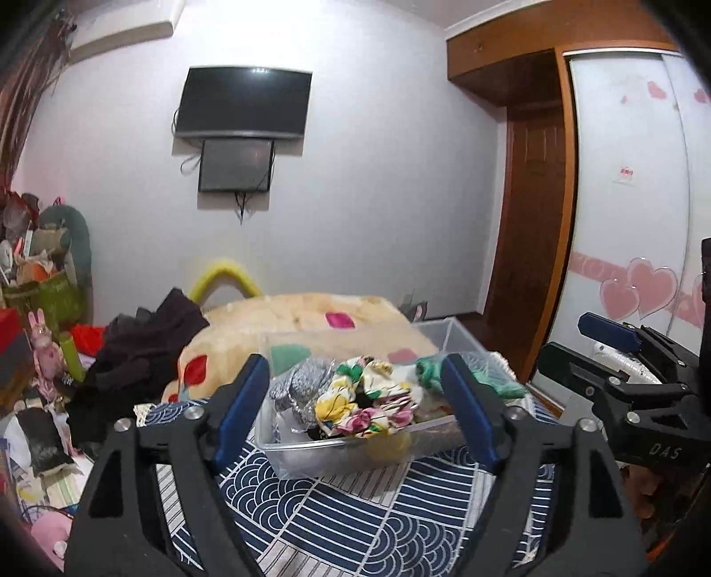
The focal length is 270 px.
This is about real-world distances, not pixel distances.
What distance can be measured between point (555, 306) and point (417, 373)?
129.5 cm

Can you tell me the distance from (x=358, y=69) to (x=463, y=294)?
77.32 inches

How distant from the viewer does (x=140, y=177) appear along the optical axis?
3.474 feet

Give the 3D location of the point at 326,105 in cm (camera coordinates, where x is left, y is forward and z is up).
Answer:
(17.9, 136.0, 108.2)

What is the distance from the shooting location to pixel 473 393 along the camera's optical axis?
89 millimetres

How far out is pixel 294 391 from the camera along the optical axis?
0.212 m

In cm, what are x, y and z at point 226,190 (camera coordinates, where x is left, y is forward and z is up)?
(68.0, 125.8, 50.8)

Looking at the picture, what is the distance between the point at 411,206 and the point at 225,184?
3.934ft

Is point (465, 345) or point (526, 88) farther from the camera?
point (526, 88)

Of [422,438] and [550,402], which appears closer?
[422,438]

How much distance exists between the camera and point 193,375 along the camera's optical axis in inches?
20.12

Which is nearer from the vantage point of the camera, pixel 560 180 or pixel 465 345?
pixel 465 345

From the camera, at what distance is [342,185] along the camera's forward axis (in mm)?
1566

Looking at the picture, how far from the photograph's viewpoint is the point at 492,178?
203.0cm

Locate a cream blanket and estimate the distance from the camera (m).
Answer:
(307, 320), 0.821 m

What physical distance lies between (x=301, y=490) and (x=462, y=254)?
218.8 cm

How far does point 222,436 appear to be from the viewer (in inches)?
2.66

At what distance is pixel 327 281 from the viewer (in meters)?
1.720
